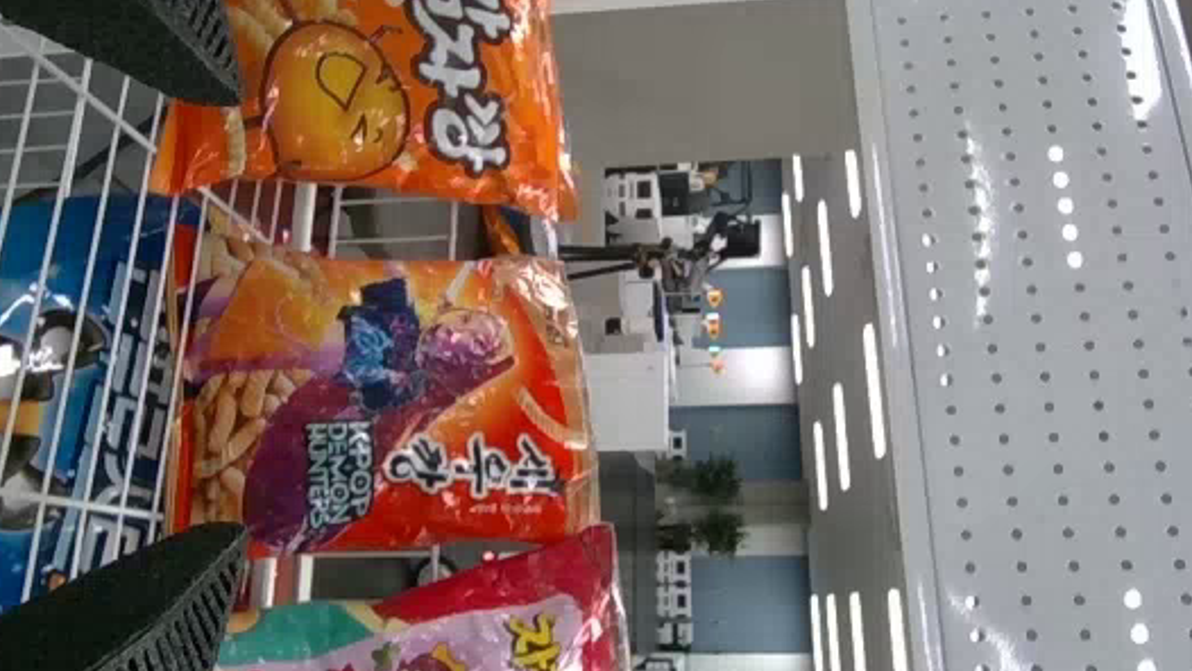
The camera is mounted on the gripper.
the orange snack bag at <372, 404> span across: 14.2 centimetres
the orange snack bag at <372, 404> measured length: 20.3 centimetres
